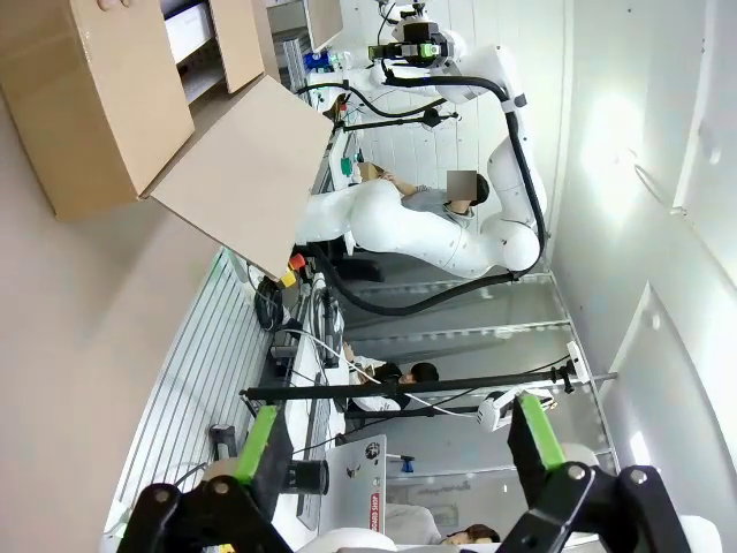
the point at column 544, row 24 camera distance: 2.66 metres
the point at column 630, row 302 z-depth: 2.58 metres
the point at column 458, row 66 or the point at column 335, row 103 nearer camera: the point at column 458, row 66
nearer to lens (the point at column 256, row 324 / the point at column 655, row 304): the point at column 256, row 324
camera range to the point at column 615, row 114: 2.45 metres
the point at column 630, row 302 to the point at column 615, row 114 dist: 1.35 metres
